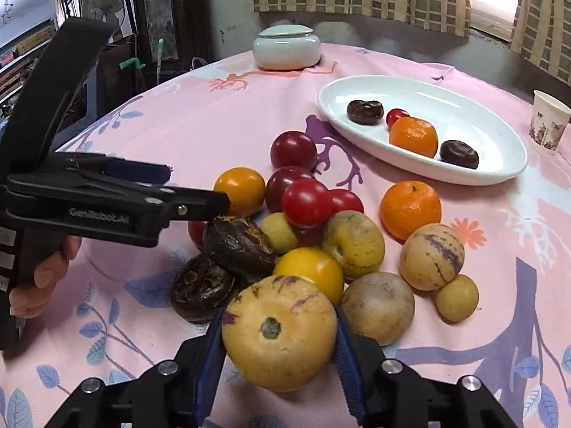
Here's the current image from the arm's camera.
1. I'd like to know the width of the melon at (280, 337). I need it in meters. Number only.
0.043
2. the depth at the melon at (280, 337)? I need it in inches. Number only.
3.6
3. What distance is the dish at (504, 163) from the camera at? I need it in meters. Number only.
0.218
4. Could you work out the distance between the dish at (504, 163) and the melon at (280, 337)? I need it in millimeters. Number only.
301
